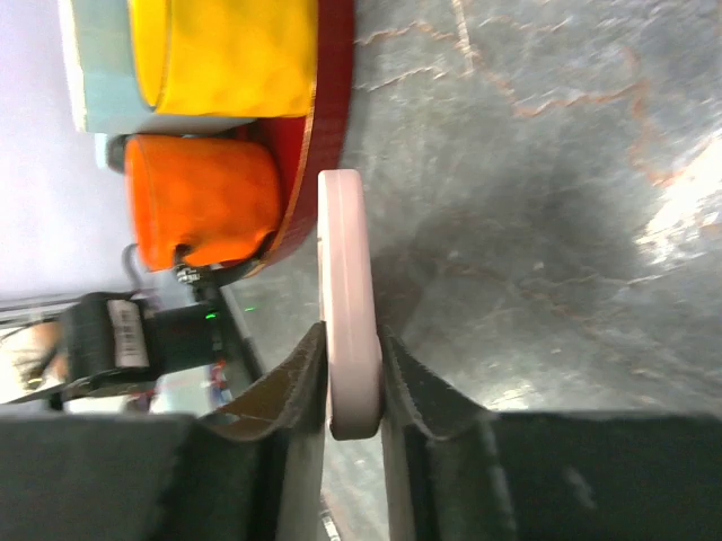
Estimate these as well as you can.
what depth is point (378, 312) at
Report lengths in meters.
0.231 m.
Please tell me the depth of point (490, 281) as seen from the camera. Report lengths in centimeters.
16.7 cm.
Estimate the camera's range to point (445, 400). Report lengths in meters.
0.083 m.
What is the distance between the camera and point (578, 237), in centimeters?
13.6 cm.
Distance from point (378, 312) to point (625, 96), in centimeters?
14.5 cm.
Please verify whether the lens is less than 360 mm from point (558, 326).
Yes.
